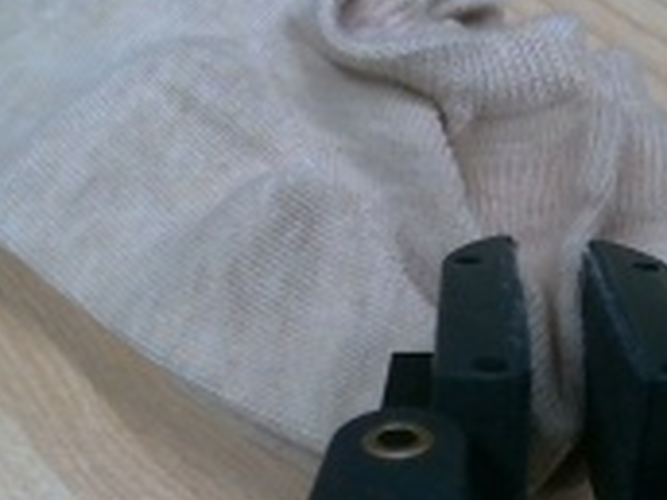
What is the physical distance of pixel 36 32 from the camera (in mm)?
137

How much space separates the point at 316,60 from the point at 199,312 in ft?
0.128

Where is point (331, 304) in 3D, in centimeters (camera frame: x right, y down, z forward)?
(0.0, 0.6, 9.8)

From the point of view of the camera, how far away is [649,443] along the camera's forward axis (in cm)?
6.9

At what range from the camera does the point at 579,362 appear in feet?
0.292

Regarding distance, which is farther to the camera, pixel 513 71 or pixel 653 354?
pixel 513 71

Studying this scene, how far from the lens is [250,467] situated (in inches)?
4.01

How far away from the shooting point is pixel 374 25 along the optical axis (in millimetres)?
116

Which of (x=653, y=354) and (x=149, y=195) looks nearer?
(x=653, y=354)

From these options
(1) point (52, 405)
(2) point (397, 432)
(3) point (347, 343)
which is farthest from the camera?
(1) point (52, 405)

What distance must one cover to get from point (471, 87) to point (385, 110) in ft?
0.037

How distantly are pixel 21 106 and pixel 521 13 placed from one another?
85 mm

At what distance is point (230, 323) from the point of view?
0.099m

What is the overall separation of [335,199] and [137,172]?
0.027m

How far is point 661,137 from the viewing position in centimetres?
10.4

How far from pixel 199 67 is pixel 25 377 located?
0.050 metres

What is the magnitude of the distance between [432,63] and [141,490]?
2.61 inches

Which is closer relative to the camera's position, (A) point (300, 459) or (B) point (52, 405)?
(A) point (300, 459)

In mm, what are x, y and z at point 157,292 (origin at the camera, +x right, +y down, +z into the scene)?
(-20, 5, 103)

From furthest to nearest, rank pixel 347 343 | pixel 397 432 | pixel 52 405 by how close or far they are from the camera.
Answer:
1. pixel 52 405
2. pixel 347 343
3. pixel 397 432

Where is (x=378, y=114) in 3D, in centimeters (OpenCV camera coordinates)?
(0.6, -1.7, 10.7)

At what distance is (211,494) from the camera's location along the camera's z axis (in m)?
0.109

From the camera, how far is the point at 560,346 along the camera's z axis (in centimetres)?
9.2
